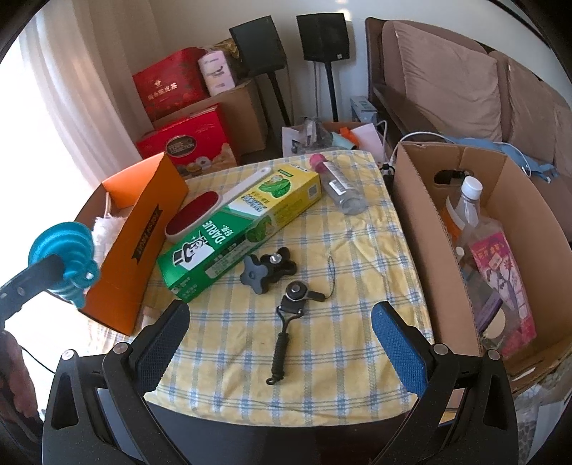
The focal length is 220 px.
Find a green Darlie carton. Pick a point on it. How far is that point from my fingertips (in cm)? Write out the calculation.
Where the fingertips would meet: pixel (282, 298), depth ≈ 12.9 cm
Green Darlie carton: pixel (235, 230), depth ≈ 24.5 cm
Forward = object depth - fingertip depth = 24.5 - 12.9 = 11.6 cm
Right of the fingertips ≈ -5.2 cm
Down from the fingertips ≈ -4.5 cm
Distance = sqrt(forward^2 + right^2 + down^2) = sqrt(11.6^2 + (-5.2)^2 + (-4.5)^2) = 13.5 cm
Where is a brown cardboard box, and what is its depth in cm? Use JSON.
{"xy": [241, 104], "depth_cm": 63.0}
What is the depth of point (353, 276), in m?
0.225
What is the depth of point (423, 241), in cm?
21.4
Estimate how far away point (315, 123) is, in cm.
68.0
